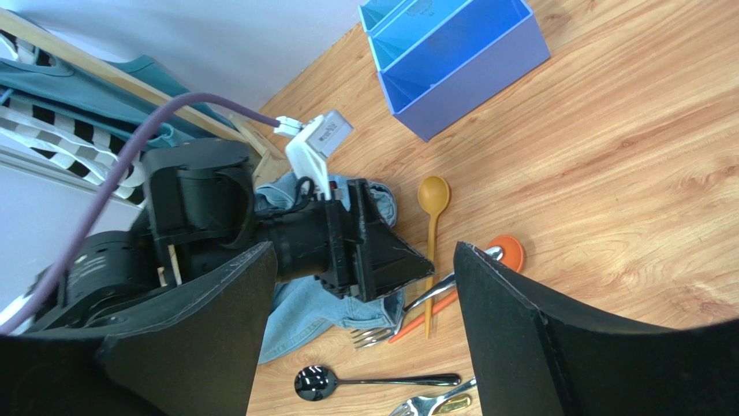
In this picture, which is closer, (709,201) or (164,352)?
(164,352)

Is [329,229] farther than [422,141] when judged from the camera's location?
No

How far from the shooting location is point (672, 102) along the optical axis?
311 millimetres

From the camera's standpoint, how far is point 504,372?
0.309 ft

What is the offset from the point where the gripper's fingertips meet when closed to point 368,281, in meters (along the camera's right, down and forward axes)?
(0.004, 0.043, 0.150)

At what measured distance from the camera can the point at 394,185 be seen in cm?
48.3

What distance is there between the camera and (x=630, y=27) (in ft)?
1.16

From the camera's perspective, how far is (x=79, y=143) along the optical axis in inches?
16.71

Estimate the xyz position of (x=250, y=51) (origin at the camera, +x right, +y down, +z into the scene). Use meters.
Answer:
(-0.214, -0.291, 0.693)

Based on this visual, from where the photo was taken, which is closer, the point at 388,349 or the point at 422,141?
the point at 388,349

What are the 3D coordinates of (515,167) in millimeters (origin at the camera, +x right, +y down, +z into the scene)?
(156, -41, 382)

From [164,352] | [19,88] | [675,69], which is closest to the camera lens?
[164,352]

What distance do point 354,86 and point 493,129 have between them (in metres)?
0.28

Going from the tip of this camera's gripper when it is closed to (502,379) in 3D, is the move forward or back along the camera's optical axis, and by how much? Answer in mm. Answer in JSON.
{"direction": "back", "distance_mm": 54}

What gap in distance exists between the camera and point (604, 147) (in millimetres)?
333

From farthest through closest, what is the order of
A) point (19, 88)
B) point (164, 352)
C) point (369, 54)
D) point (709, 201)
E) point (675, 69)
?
point (369, 54) > point (19, 88) > point (675, 69) > point (709, 201) > point (164, 352)

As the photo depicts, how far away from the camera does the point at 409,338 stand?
396 millimetres

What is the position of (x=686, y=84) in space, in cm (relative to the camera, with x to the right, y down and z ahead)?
(26.9, -10.2, 30.8)

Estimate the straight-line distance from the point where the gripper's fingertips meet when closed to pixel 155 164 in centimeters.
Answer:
15.3

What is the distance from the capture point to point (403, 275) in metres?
0.33

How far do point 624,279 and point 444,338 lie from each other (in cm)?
16.5

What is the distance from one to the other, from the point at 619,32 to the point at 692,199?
0.18 m

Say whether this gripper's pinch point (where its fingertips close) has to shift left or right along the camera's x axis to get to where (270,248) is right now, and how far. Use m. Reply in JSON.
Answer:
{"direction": "left", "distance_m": 0.035}

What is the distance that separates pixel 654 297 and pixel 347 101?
47.9 centimetres

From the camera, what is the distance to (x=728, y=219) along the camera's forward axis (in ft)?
0.87

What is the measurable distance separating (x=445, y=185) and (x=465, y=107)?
97 millimetres

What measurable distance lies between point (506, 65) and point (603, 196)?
0.17 meters
